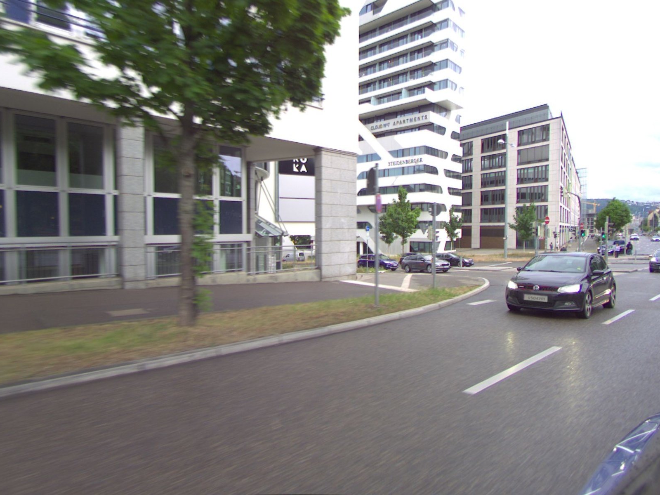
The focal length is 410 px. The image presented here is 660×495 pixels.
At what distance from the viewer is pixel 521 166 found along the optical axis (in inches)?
3132

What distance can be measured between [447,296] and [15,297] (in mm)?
10496

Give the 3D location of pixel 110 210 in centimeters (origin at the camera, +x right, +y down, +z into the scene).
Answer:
(-677, -109, 1213)

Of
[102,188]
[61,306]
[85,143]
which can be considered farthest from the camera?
[85,143]

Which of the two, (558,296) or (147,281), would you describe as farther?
(147,281)

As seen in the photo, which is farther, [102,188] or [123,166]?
[102,188]

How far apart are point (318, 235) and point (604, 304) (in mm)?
9186

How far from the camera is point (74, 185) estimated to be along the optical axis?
11.4 metres

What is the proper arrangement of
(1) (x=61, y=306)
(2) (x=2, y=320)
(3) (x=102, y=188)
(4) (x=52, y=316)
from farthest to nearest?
(3) (x=102, y=188)
(1) (x=61, y=306)
(4) (x=52, y=316)
(2) (x=2, y=320)

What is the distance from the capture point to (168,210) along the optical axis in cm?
1347

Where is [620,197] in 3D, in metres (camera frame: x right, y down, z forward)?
(55.04, -9.13, 82.35)

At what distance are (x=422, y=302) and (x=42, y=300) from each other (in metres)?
8.65

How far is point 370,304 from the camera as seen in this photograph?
29.8 feet

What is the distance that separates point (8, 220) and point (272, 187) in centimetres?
1817

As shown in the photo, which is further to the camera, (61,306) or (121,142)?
(121,142)

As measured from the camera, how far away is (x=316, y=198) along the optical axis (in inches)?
634

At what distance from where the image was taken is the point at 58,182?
11.1 meters

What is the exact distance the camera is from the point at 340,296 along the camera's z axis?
10.8 meters

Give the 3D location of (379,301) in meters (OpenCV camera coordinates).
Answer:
(1.15, 1.22, 9.79)

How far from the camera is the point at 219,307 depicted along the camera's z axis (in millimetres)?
8914

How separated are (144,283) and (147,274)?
33 centimetres

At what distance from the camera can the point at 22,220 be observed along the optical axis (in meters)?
10.5

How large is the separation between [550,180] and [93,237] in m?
78.7
